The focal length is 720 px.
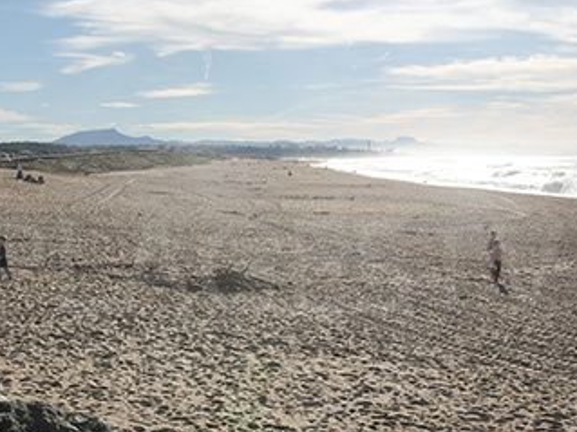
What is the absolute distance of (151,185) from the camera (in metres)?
50.1

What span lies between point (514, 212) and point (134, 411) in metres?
31.7

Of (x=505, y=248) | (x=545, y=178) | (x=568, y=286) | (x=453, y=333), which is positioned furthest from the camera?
(x=545, y=178)

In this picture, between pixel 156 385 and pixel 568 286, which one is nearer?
pixel 156 385

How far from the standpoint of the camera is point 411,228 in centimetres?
2905

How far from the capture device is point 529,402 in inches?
364

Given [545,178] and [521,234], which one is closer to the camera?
[521,234]

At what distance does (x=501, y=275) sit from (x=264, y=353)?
9876mm

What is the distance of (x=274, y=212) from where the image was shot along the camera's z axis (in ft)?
112

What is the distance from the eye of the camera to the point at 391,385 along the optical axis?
9731mm

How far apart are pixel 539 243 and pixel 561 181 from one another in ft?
140

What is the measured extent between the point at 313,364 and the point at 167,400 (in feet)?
8.81

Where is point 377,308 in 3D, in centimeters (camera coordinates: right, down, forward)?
(181, 189, 1462)

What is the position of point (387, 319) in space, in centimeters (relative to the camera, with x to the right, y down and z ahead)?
(191, 198, 1371)

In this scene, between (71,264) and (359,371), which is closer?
(359,371)

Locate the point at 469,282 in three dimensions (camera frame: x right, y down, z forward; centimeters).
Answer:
(445, 166, 1769)

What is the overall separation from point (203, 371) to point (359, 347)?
114 inches

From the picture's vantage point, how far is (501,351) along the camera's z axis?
11.7 metres

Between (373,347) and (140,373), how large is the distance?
13.0 feet

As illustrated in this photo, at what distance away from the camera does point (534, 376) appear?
10.4m

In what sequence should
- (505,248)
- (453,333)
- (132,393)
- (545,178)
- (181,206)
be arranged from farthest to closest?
1. (545,178)
2. (181,206)
3. (505,248)
4. (453,333)
5. (132,393)

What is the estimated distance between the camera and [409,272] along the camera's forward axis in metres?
19.0

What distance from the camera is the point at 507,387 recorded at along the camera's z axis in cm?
982
